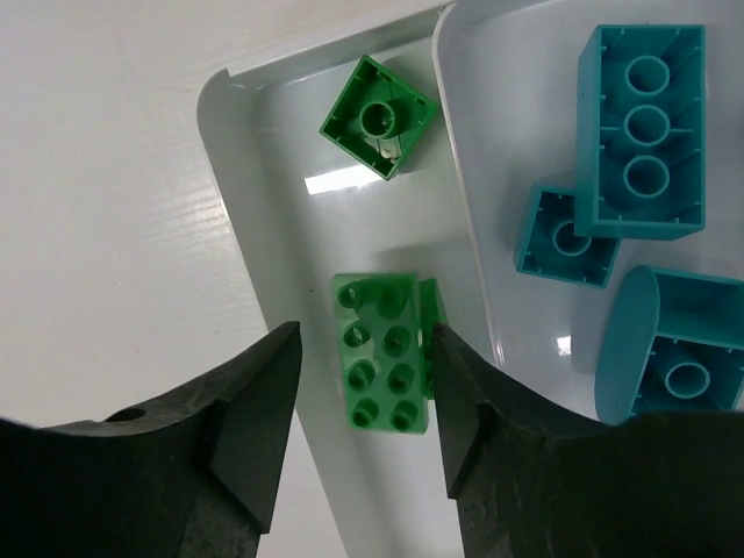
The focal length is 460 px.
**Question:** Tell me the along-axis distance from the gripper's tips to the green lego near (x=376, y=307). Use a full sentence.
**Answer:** The forward distance from the fingertips along the tool axis to the green lego near (x=376, y=307) is 1.4 cm.

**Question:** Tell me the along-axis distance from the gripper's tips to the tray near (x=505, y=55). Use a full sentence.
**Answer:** The forward distance from the fingertips along the tool axis to the tray near (x=505, y=55) is 8.7 cm.

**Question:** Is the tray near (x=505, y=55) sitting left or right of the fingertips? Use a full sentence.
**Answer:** The tray near (x=505, y=55) is positioned to the gripper's right.

